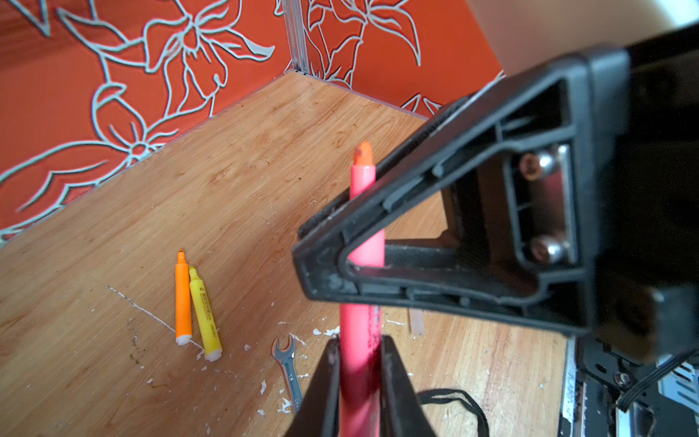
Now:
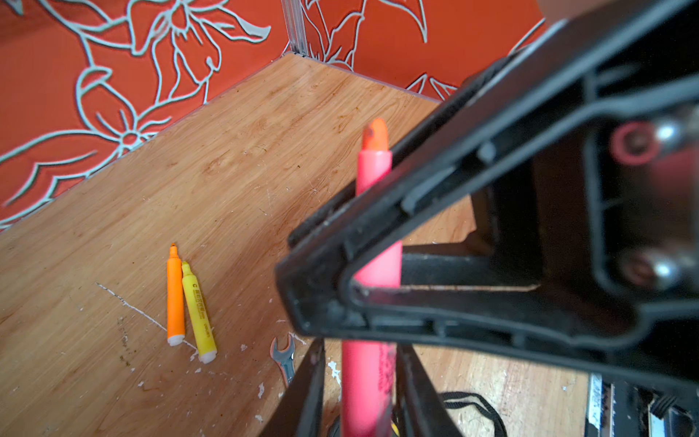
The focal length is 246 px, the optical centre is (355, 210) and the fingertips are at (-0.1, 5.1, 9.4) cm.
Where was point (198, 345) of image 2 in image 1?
[205, 344]
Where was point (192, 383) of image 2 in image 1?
[198, 380]
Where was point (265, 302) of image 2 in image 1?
[268, 305]
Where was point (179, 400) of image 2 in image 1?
[186, 396]
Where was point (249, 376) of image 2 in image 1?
[252, 373]
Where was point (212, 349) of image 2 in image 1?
[217, 348]
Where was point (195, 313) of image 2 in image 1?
[202, 315]
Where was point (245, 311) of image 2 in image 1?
[249, 313]
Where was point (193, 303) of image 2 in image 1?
[200, 305]
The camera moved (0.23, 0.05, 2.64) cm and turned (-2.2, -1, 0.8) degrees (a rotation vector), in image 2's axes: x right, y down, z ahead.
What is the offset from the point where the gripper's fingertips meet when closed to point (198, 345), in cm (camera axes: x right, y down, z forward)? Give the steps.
In image 1: (205, 344)
Lens distortion: small
With the camera's turn undone = (205, 344) rotated by (2.2, 1, -0.8) degrees = (215, 333)
Parallax in x = 215 - 198 = 17 px
Pixels from centre = 215 - 355 = -140 px
Depth = (focal length * move right - pixels from centre * move ahead) / parallax = (246 * 0.23 - (-140) * 2.64) / 17 = (56.58 - (-369.6)) / 17 = 426.18 / 17 = 25.1 cm
Right of the camera ≈ -16.1 cm
Down from the camera ≈ 13.0 cm
From the fingertips = (right, down, depth) - fingertips = (-16.1, 13.0, 25.1) - (-0.1, 5.1, 9.4) = (-16.0, 7.9, 15.7) cm
Between the fingers? no
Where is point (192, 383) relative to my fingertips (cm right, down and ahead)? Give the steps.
In image 1: (198, 380)
Lens distortion: small
With the camera's turn undone = (198, 380) rotated by (2.2, 1, -0.8) degrees = (210, 367)
Parallax in x = 210 - 192 = 18 px
Pixels from centre = 210 - 355 = -145 px
Depth = (focal length * move right - pixels from centre * move ahead) / parallax = (246 * 0.23 - (-145) * 2.64) / 18 = (56.58 - (-382.8)) / 18 = 439.38 / 18 = 24.4 cm
Right of the camera ≈ -16.2 cm
Down from the camera ≈ 16.1 cm
From the fingertips = (right, down, depth) - fingertips = (-16.2, 16.1, 24.4) - (-0.1, 5.1, 9.4) = (-16.1, 11.0, 15.0) cm
Between the fingers? no
